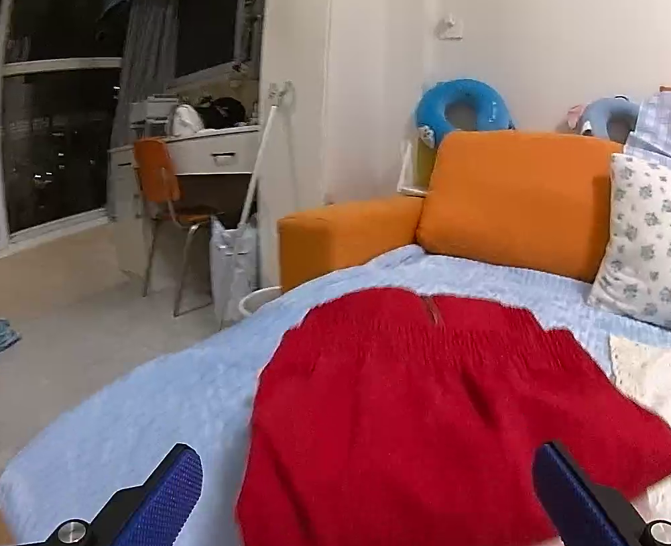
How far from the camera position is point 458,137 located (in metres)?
1.168

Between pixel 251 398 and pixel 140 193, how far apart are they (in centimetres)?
178.8

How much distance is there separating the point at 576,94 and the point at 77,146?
235.9 cm

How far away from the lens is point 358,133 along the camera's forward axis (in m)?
1.289

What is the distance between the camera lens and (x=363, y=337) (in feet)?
0.956

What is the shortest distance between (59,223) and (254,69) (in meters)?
1.310

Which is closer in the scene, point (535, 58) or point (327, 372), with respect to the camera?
point (327, 372)

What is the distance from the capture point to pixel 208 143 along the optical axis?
1523mm

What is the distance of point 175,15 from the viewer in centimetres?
202.0

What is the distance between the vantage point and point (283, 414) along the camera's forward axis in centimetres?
21.9

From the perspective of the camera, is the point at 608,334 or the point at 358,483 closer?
the point at 358,483

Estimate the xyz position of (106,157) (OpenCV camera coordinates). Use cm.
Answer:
(-133.2, -70.8, 207.8)

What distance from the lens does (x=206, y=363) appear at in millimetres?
514

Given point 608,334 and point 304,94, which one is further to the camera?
point 304,94

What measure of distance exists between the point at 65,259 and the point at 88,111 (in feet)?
2.759

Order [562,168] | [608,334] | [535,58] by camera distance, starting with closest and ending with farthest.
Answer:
[608,334] → [562,168] → [535,58]

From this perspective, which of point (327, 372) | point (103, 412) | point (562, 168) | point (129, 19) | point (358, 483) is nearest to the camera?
point (358, 483)

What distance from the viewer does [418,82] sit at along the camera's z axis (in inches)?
54.96

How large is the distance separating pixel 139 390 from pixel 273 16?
1.232m

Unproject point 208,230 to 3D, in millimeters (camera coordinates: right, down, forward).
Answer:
(-585, -206, 1832)

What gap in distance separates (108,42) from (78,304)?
4.864 feet

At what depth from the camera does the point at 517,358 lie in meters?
0.262

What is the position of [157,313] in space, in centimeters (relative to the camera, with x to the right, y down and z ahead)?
(-81.9, 16.6, 176.5)
